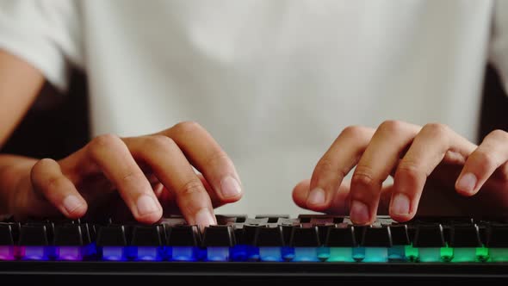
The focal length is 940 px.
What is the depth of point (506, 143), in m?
0.561
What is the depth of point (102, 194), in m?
0.604
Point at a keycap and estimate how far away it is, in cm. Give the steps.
Position in the image: (272, 217)
Edge pixels: (255, 217), (288, 217)
Size in the image = 288 - 255 = 33 px
Actual size ~ 1.8 cm
Depth = focal length * actual size / size in the image = 940 * 1.8 / 33 = 51.3 cm
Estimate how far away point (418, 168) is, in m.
0.518
